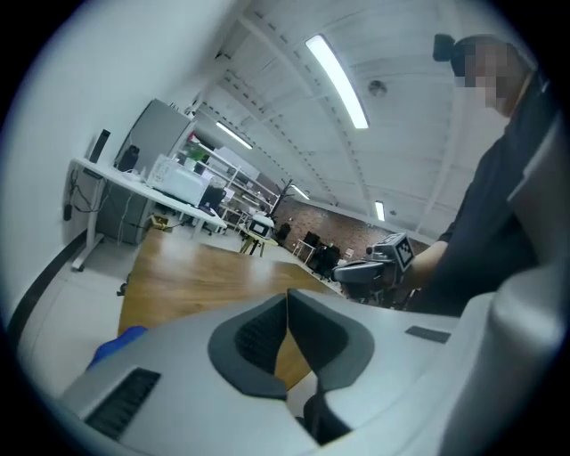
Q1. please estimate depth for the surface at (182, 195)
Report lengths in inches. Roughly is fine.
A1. 35 inches

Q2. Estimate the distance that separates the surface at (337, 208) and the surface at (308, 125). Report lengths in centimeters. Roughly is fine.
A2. 349 centimeters

